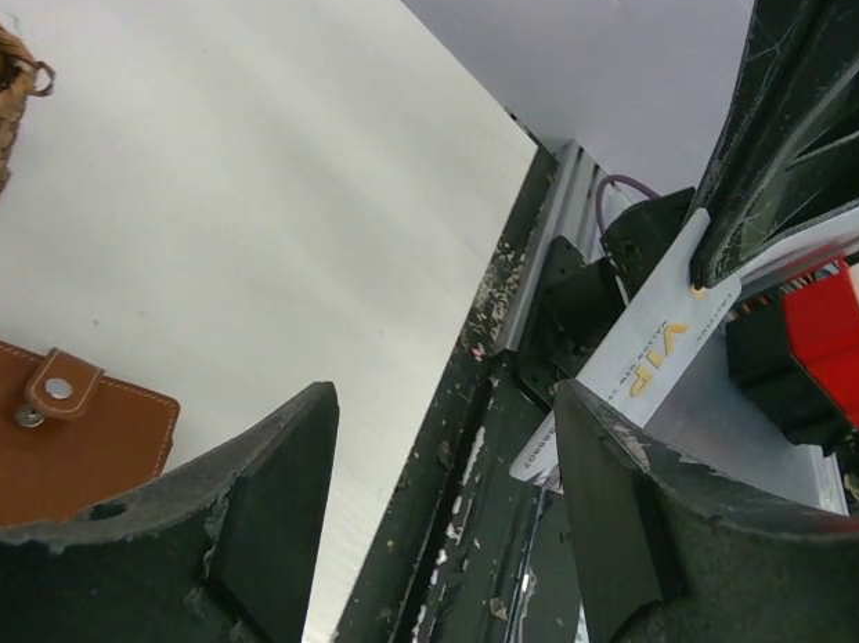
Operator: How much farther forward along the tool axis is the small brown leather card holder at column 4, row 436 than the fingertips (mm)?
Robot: 23 millimetres or so.
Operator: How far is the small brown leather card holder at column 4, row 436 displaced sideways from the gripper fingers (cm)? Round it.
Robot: It comes to 16 centimetres left.
